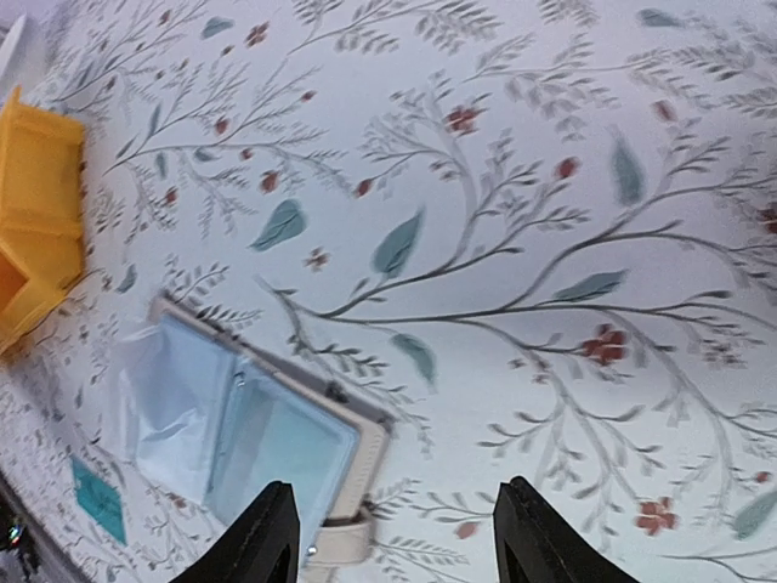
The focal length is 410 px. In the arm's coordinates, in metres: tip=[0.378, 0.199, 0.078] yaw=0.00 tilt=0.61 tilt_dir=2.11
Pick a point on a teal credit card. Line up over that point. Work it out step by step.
Teal credit card: pixel (98, 497)
Going straight down, the gripper lands at: (452, 432)
Error right in the image ≈ -0.286 m
Error up in the image ≈ -0.100 m
Image right, in the arm's axes = (cos(yaw), sin(yaw)) = (cos(0.00), sin(0.00)) = (1.000, 0.000)
Image up, in the arm's axes = (-sin(yaw), cos(yaw)) = (0.000, 1.000)
Move = error right × image right + error up × image up = -0.286 × (1.000, 0.000) + (-0.100) × (0.000, 1.000) = (-0.286, -0.100) m
Target = tip + move = (0.378, 0.199) + (-0.286, -0.100) = (0.092, 0.099) m
Distance to move = √((-0.286)² + (-0.100)²) = 0.303 m
Lined up before moving (within 0.02 m)? 0.303 ≥ 0.02, so no
